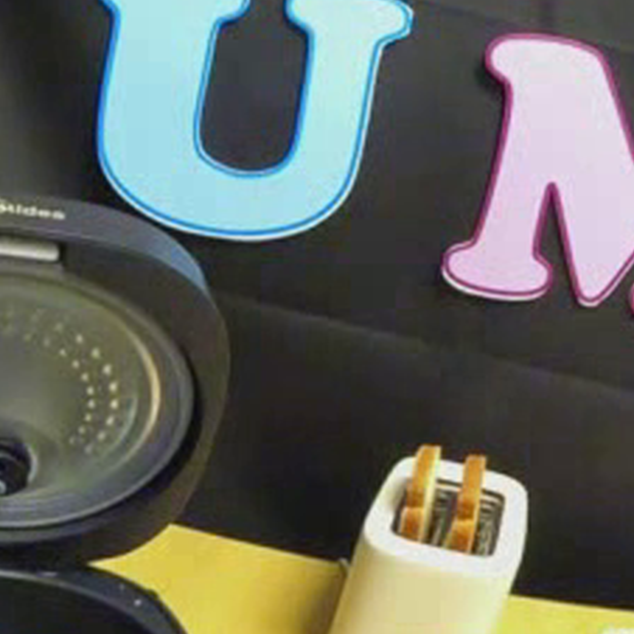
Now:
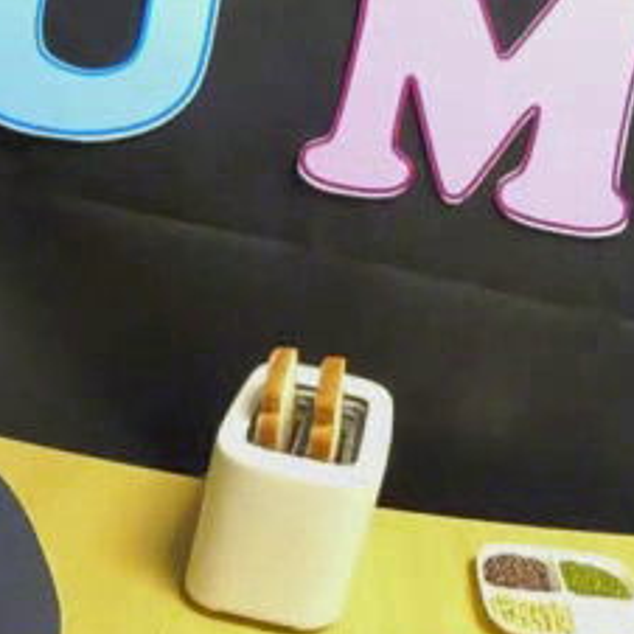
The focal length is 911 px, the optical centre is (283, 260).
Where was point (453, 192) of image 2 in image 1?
[589, 295]
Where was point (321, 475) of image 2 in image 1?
[458, 564]
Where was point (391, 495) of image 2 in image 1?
[524, 584]
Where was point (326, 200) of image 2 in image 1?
[470, 303]
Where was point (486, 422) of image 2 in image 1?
[619, 516]
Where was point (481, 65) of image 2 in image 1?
[618, 173]
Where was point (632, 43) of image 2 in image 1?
out of view
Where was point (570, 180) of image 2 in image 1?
out of view
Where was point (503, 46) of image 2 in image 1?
out of view
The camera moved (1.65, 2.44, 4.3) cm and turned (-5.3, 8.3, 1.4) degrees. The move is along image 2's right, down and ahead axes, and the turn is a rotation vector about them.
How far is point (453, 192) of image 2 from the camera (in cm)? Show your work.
Match in image 1: (589, 295)
Lens distortion: too large to triangulate
Estimated depth ≈ 91.3 cm
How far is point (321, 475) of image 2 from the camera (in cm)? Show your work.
Match in image 1: (458, 564)
Lens distortion: too large to triangulate
Estimated depth ≈ 61.3 cm
